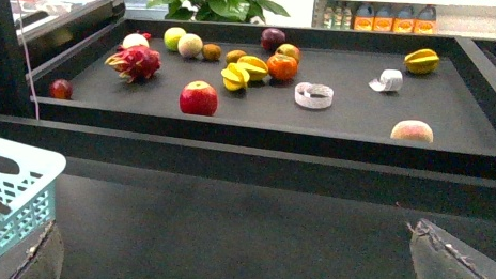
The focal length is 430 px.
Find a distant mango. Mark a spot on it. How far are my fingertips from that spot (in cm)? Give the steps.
Where the fingertips would meet: pixel (226, 230), depth ~ 10.0 cm
Distant mango: pixel (422, 62), depth ~ 122.5 cm
Ahead = object depth - fingertip depth = 122.5 - 10.0 = 112.5 cm
Right of the fingertips ~ 65.7 cm
Down from the fingertips ~ -23.1 cm
Straight-line distance = sqrt(ahead**2 + right**2 + down**2) = sqrt(112.5**2 + 65.7**2 + (-23.1)**2) = 132.3 cm
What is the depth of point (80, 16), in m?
1.36
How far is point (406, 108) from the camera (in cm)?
107.0
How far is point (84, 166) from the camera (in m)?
0.87
